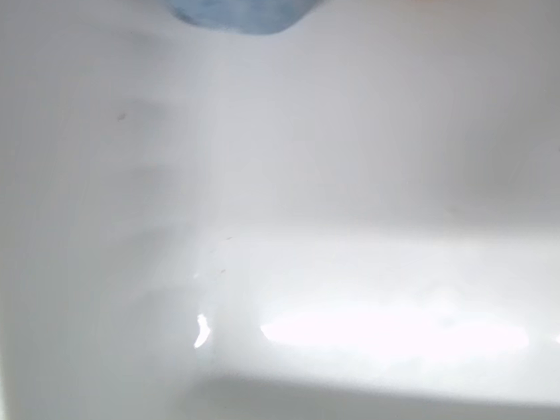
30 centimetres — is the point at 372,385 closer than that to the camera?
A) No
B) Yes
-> B
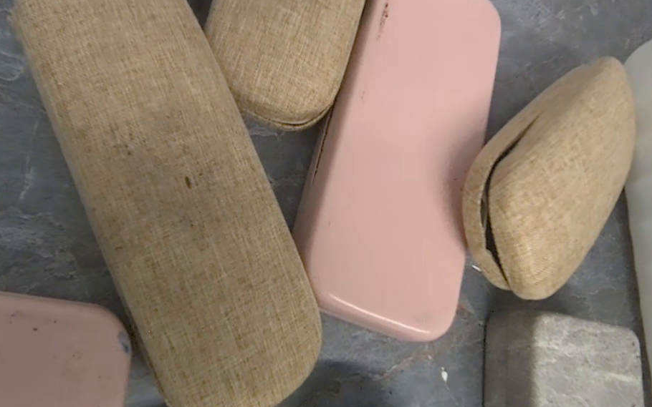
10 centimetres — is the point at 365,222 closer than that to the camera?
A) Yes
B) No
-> B
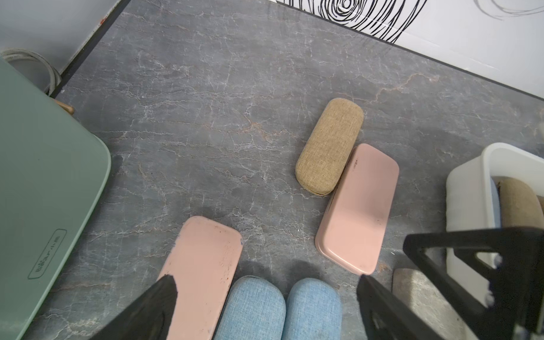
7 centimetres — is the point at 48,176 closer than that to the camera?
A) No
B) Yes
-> A
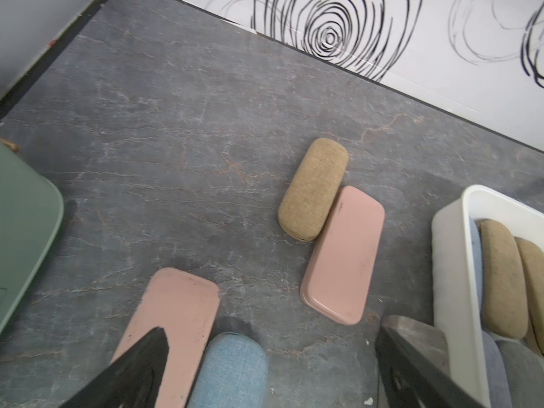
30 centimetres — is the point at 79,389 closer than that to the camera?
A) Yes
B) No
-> A
